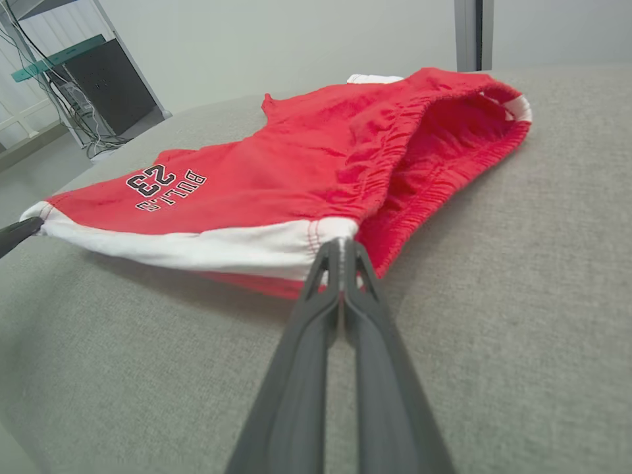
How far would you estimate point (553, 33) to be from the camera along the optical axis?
49.6 centimetres

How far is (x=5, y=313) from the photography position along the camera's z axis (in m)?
0.266

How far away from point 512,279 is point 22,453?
26.0cm

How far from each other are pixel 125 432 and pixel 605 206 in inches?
10.32

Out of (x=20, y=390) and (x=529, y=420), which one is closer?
(x=529, y=420)

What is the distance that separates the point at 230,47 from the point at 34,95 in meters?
1.762

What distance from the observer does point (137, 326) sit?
0.665ft

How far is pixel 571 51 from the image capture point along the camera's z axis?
49.7 cm

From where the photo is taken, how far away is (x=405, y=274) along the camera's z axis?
0.535ft

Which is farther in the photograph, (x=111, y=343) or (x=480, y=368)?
(x=111, y=343)

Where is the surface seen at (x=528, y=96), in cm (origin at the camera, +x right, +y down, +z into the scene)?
(18.1, -12.1, 25.7)

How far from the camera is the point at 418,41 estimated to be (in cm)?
61.0

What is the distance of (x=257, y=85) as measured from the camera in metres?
0.872

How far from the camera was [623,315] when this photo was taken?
0.378 feet

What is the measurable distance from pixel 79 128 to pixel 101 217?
1.872 metres

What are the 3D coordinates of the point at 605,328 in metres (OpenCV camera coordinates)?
(0.113, 0.036, 0.115)

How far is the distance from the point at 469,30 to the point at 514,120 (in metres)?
0.490

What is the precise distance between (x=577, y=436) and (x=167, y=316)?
8.00 inches

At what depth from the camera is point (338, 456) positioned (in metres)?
0.121

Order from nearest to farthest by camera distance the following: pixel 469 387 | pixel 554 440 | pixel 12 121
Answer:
pixel 554 440 < pixel 469 387 < pixel 12 121

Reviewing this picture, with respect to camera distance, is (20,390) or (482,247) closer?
(482,247)

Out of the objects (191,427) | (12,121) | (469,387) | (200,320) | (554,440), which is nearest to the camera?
(554,440)

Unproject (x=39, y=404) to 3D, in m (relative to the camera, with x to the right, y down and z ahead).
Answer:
(-0.155, 0.094, 0.187)
